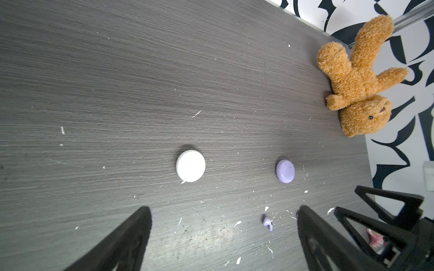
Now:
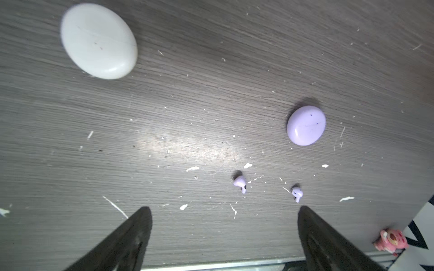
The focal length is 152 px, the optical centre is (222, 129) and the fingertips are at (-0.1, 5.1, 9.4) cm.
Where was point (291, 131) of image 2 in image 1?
[280, 177]
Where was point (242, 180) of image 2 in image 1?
[267, 219]
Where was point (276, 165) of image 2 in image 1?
[281, 201]
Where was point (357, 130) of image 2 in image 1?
[309, 163]
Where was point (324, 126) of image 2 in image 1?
[293, 167]
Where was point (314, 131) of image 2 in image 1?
[290, 172]
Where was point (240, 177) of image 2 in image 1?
[265, 219]
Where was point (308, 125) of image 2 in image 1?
[286, 170]
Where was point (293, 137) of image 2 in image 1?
[282, 179]
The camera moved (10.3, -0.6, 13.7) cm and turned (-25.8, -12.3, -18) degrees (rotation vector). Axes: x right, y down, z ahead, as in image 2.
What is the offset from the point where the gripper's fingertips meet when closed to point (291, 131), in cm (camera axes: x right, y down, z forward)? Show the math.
Same point in image 1: (280, 177)
Lens distortion: small, but non-square pixels can throw off triangulation
Depth by eye ≈ 18.9 cm
Right of the camera = (x - centre x) · depth / focal length = (291 - 222) · 18.9 / 152 = 8.6 cm
Down from the camera = (y - centre y) · depth / focal length = (131 - 129) · 18.9 / 152 = 0.2 cm
Offset = (right, down, depth) - fingertips = (8.6, 0.2, 18.9) - (-0.1, 5.1, 9.4) = (8.7, -4.9, 9.5) cm
Is that point where the fingertips would close? no
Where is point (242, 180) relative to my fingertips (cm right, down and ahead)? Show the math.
Same point in image 1: (267, 219)
Lens distortion: small, but non-square pixels can throw off triangulation
Depth by eye ≈ 20.6 cm
Right of the camera ≈ 2.7 cm
Down from the camera ≈ 6.4 cm
Offset = (right, down, depth) - fingertips = (2.7, 6.4, 20.6) - (-0.1, 5.1, 9.4) = (2.8, 1.3, 11.2) cm
Is that point where the fingertips would close? no
